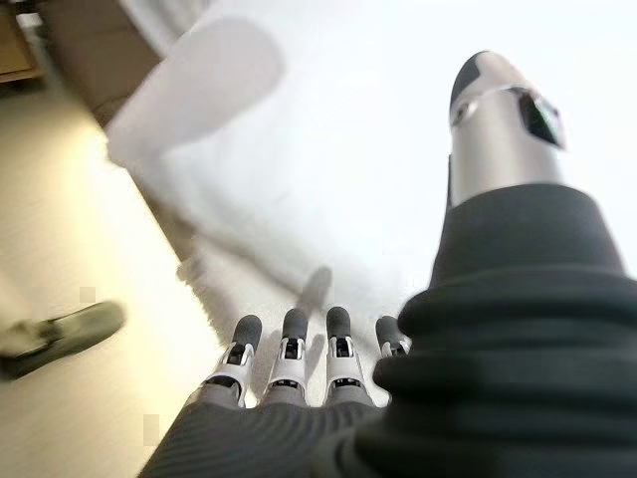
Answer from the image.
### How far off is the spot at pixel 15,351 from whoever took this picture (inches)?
19.1 inches

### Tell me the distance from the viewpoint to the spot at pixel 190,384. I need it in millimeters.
520 millimeters

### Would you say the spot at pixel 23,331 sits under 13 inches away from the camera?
No

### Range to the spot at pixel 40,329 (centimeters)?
50.5 centimeters

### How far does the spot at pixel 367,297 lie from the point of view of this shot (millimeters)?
240 millimeters

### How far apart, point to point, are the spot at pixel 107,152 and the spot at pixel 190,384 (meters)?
0.387 meters

